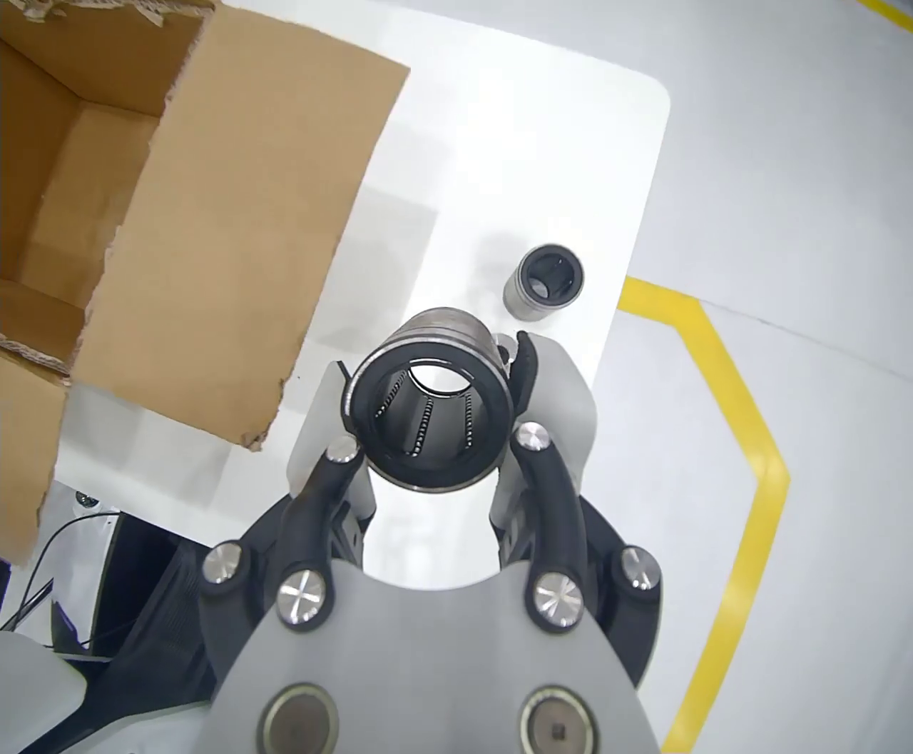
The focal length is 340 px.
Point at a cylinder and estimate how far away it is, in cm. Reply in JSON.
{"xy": [546, 278], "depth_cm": 31.3}
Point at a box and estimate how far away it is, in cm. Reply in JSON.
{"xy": [185, 156], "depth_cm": 17.6}
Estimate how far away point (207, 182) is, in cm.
17.6
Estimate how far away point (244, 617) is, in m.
0.062
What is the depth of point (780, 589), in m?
0.866
